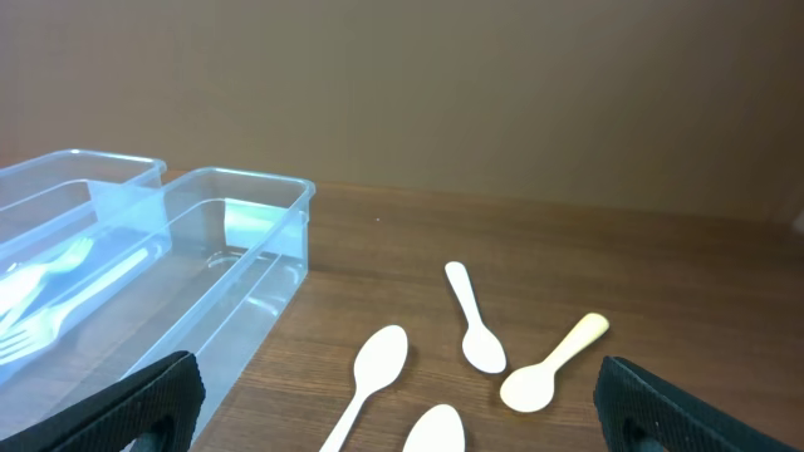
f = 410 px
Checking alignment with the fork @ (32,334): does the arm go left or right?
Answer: left
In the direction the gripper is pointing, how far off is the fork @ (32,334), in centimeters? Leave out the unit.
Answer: 18.9
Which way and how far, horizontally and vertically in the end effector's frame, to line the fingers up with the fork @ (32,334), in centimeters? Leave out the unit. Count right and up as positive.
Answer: [-30.1, -14.8]
